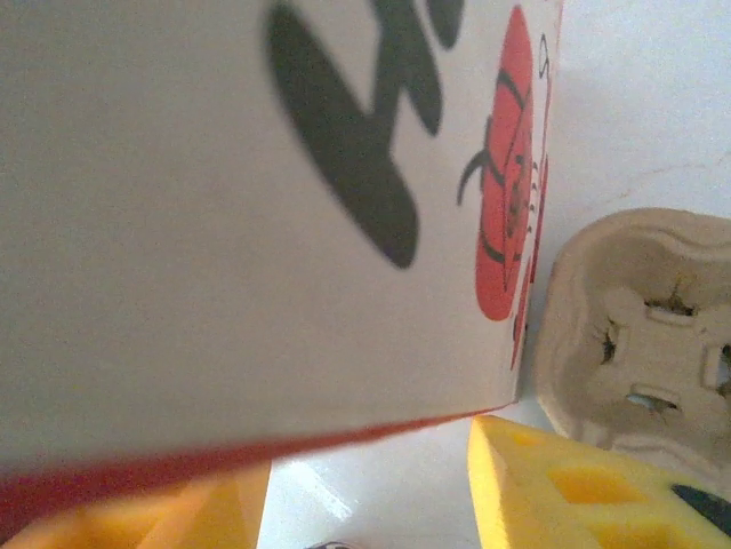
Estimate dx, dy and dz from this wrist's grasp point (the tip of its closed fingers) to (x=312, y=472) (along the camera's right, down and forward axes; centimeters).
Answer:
(-3.2, 8.7, 17.8)

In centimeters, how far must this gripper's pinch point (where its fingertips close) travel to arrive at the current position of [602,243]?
14.7

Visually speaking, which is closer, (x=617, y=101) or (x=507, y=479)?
(x=507, y=479)

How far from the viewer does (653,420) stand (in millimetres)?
182

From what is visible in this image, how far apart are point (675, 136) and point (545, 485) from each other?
0.841 ft

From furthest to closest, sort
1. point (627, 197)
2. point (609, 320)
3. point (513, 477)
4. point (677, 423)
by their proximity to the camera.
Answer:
point (627, 197)
point (609, 320)
point (677, 423)
point (513, 477)

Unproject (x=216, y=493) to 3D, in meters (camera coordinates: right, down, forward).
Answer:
(-0.021, 0.032, 0.065)

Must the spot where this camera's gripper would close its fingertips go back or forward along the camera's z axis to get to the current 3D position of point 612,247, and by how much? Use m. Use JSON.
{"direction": "forward", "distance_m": 0.097}

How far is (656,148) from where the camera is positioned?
247mm

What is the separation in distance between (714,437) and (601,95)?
19.3 cm

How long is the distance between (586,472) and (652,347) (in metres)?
0.166

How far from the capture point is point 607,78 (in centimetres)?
26.8

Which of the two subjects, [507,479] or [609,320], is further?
[609,320]

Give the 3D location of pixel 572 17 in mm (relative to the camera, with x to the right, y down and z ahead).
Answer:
(135, -165, 285)

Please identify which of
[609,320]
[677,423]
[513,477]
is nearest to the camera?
[513,477]

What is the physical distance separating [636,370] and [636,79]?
172 millimetres

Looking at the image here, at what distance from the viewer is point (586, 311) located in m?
0.187

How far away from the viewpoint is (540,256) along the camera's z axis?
25.5cm

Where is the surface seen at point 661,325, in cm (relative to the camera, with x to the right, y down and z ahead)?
(13.8, 2.3, 20.5)

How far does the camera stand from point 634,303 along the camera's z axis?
0.688ft

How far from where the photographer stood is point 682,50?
0.839 ft

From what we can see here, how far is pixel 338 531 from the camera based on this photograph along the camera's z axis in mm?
257

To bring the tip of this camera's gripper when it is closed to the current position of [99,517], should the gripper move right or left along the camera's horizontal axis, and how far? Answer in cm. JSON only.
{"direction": "left", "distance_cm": 3.7}

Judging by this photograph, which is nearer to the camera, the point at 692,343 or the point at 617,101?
the point at 692,343

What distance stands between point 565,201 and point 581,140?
0.040 meters

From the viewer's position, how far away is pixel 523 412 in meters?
0.238

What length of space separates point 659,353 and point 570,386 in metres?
0.051
